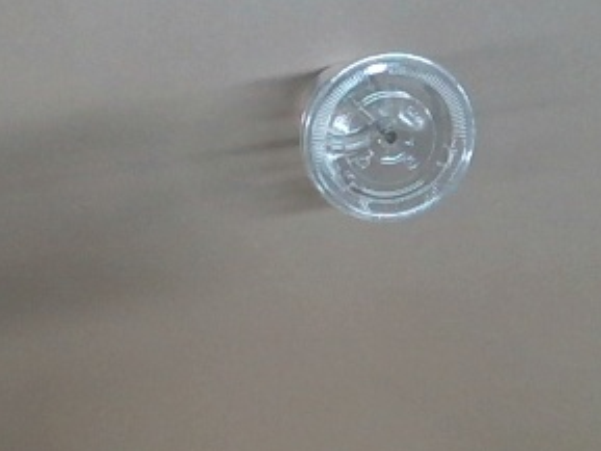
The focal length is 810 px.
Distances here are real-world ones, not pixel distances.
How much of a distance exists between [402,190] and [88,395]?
12.79 inches

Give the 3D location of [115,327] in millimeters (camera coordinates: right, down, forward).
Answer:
(-147, 81, 628)

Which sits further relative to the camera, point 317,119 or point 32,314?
point 32,314

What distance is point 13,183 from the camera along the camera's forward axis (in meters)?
0.585

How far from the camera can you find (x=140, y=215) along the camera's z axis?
605 millimetres

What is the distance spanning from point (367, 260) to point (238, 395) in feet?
0.500

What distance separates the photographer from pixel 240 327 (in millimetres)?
641

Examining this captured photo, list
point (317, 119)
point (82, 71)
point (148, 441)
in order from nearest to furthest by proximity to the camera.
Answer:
point (317, 119)
point (82, 71)
point (148, 441)

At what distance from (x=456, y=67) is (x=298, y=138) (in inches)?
4.92

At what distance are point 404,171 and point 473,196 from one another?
0.572ft

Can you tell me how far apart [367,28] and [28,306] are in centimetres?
33.3

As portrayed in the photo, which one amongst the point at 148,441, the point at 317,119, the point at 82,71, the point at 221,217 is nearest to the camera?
the point at 317,119

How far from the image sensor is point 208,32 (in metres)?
0.573

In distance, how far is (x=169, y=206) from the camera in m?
0.605

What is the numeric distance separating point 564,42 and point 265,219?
0.252 m

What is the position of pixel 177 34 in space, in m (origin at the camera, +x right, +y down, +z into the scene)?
(-0.088, -0.137, 0.570)

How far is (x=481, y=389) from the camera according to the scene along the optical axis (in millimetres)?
683

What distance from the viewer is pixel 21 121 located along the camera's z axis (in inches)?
22.56

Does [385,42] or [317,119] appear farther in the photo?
[385,42]

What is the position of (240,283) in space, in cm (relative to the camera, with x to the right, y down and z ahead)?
(-4.8, 4.5, 63.0)

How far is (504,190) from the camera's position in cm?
63.5

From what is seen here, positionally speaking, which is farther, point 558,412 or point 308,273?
point 558,412

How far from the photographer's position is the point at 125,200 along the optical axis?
0.600 metres
